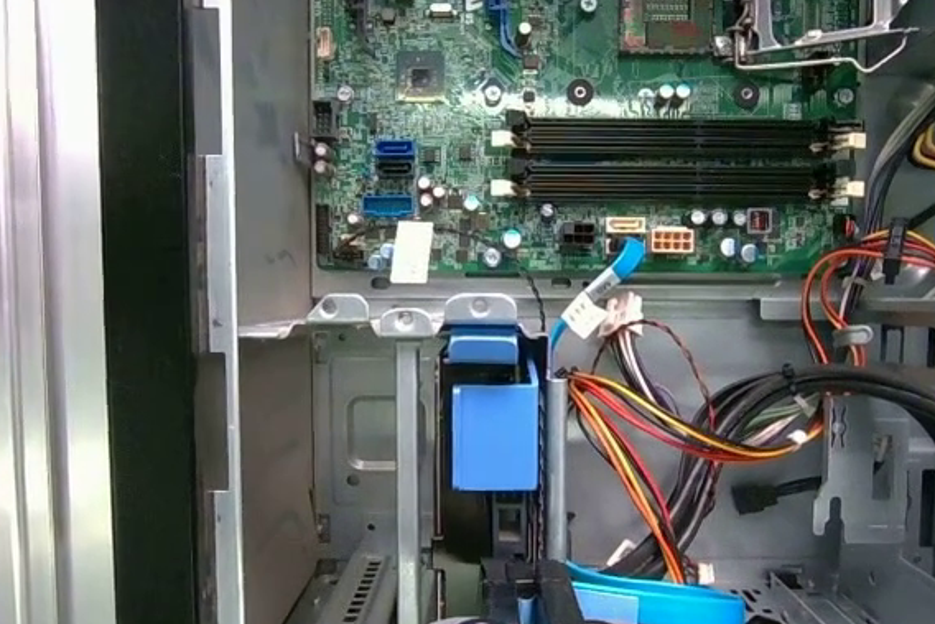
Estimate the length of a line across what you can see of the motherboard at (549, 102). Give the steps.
True size ~ 24.1 cm
Edge pixels: (313, 102), (855, 102)
Size in pixels = 855 - 313 = 542 px
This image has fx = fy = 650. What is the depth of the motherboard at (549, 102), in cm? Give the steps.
Depth = focal length * true size / size in pixels = 650 * 24.1 / 542 = 28.9 cm
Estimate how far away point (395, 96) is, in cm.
29.0
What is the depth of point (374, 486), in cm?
31.6
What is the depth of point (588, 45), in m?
0.29
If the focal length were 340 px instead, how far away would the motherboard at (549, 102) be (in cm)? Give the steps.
Depth = focal length * true size / size in pixels = 340 * 24.1 / 542 = 15.1 cm
